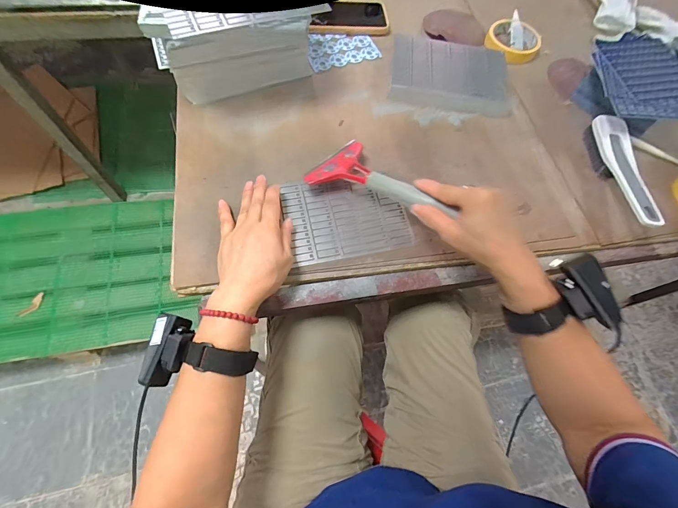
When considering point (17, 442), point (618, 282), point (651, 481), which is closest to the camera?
point (651, 481)

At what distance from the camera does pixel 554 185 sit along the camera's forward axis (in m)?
0.499

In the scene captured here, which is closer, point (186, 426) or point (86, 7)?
point (186, 426)

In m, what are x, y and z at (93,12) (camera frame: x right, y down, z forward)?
(-0.466, -0.459, 0.631)

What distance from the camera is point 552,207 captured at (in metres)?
0.477

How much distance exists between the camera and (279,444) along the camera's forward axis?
0.416m

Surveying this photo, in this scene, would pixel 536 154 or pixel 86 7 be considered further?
pixel 86 7

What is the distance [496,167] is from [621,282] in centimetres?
125.3

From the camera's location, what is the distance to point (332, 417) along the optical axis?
16.64 inches

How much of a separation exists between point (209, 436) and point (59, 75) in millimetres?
1917

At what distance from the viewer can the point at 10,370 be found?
3.321 feet

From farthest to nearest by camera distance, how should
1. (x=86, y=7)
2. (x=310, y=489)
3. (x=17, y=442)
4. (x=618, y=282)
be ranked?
(x=618, y=282) > (x=17, y=442) > (x=86, y=7) > (x=310, y=489)

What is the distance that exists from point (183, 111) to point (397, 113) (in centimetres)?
31.7

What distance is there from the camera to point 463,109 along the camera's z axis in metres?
0.527

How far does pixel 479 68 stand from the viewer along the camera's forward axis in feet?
1.832

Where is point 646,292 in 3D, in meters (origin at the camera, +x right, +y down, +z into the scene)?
(0.851, 0.108, 0.919)

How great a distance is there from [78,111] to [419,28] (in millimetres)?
1304

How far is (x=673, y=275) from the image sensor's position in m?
1.256

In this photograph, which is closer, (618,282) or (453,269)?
(453,269)

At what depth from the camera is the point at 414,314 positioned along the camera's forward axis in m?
0.483

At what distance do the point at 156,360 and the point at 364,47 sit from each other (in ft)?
1.883

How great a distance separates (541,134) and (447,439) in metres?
0.475

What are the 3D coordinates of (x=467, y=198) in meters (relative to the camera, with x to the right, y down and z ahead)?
(0.130, -0.057, 0.337)
